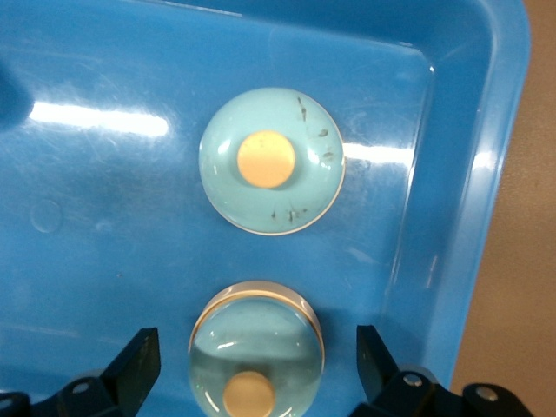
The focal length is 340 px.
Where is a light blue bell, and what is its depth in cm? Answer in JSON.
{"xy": [271, 162], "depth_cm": 11.5}
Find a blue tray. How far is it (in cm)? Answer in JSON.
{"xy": [486, 174], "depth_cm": 12.8}
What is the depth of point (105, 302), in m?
0.169
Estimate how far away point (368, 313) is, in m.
0.165
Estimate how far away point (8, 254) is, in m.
0.168
